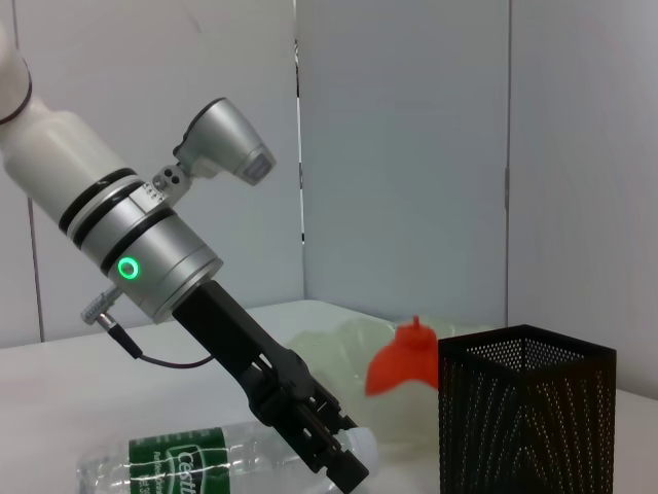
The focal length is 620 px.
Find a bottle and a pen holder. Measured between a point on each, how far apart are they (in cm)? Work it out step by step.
Bottle: pixel (194, 459), depth: about 35.6 cm
Pen holder: pixel (524, 411), depth: about 32.5 cm
Offset across the image: about 18.1 cm
Depth offset = 35.6 - 32.5 = 3.1 cm
Distance = sqrt(offset across the image^2 + depth offset^2) = sqrt(18.1^2 + 3.1^2) = 18.4 cm
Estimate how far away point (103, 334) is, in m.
0.840
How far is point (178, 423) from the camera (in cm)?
54.1
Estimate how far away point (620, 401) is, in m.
0.566
